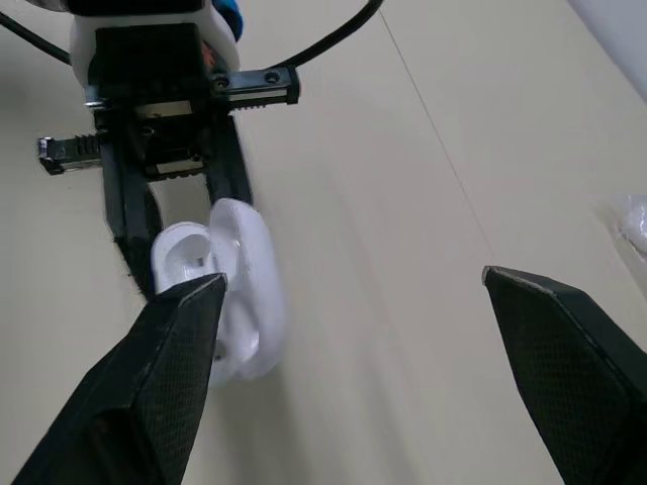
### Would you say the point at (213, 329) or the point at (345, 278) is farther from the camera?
the point at (345, 278)

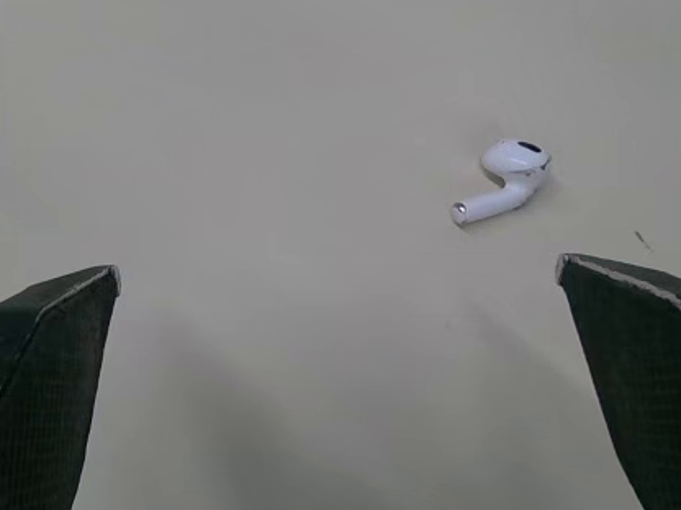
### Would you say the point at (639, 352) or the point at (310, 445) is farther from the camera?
the point at (310, 445)

